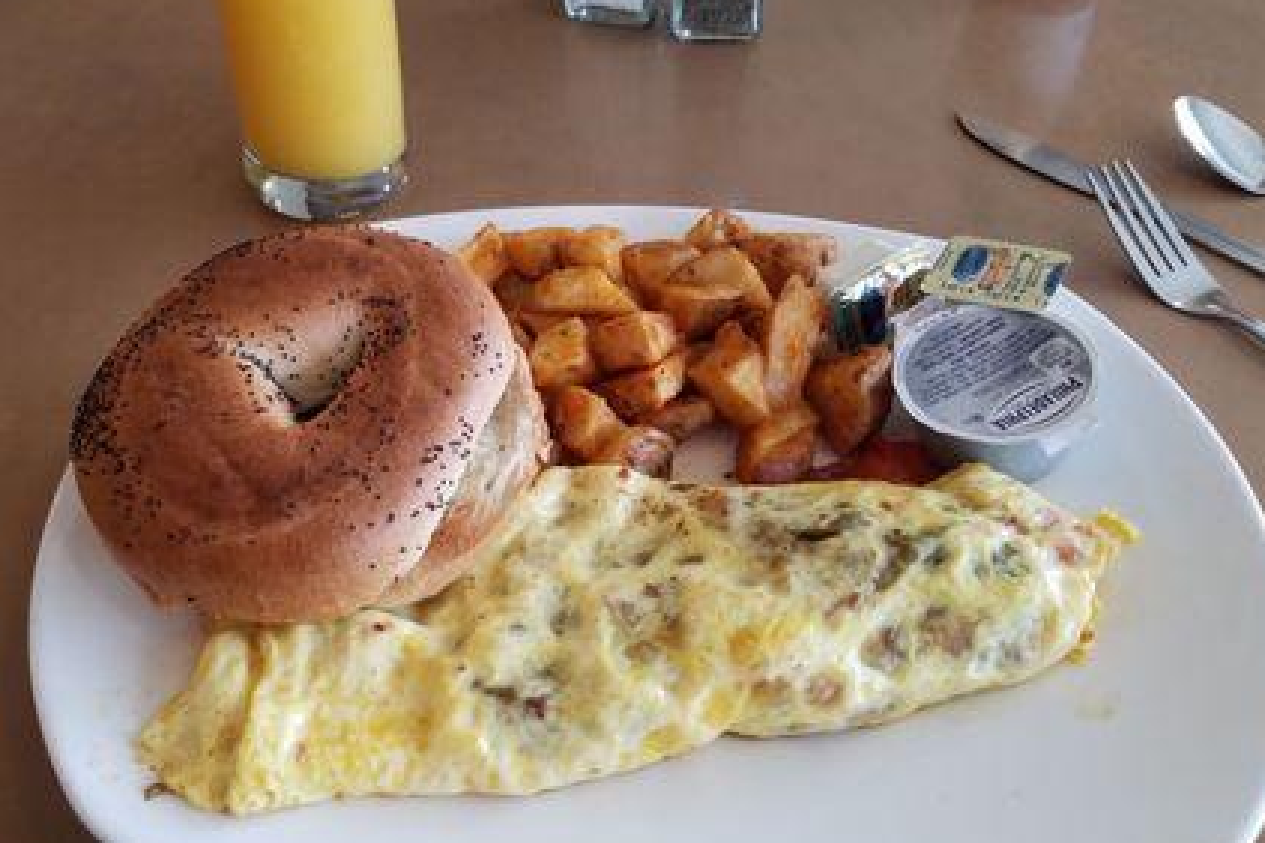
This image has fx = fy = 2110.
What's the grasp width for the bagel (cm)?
10.1 centimetres

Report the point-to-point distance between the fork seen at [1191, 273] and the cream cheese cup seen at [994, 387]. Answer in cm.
9.0 centimetres

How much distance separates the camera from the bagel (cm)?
45.8 centimetres

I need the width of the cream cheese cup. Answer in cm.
5.1 centimetres

